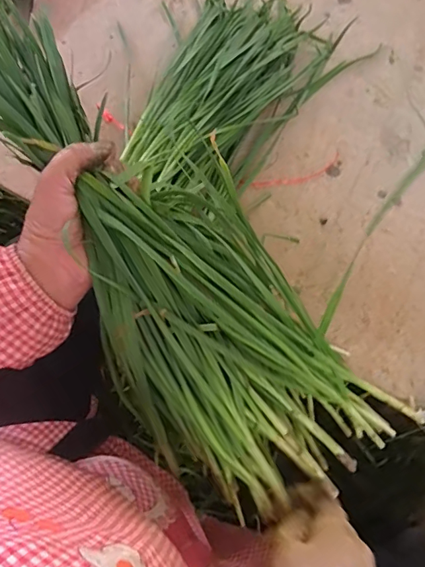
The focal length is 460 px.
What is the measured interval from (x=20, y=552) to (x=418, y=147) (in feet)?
1.967

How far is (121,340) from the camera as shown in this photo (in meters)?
0.328

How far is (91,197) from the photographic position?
1.028ft

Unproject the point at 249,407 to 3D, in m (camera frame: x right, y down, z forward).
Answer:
(0.027, 0.091, 0.343)

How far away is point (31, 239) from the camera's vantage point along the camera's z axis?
12.10 inches

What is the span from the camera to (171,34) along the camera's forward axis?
2.102 feet

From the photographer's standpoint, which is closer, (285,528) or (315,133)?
(285,528)

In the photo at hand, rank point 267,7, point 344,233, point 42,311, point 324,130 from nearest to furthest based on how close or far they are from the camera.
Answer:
point 42,311
point 344,233
point 324,130
point 267,7

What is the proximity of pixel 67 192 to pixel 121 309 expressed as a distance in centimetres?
9.0

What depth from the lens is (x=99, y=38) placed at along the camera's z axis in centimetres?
62.9

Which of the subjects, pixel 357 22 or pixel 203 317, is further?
pixel 357 22

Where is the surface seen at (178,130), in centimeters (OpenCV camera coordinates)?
(-3.9, -17.6, 51.9)

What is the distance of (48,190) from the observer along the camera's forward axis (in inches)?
11.92

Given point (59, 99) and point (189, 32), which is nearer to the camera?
point (59, 99)

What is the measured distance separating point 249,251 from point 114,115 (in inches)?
12.82

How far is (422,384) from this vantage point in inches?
18.55

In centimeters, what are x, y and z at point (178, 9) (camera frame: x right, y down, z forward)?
(-5.1, -40.1, 66.3)

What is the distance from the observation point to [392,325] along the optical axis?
0.492m

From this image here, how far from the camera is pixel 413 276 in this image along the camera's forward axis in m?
0.515

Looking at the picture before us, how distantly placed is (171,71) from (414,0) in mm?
398

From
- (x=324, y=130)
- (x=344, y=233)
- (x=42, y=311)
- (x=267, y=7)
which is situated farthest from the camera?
(x=267, y=7)

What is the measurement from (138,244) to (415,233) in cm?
36.1

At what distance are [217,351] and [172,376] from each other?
0.129 ft
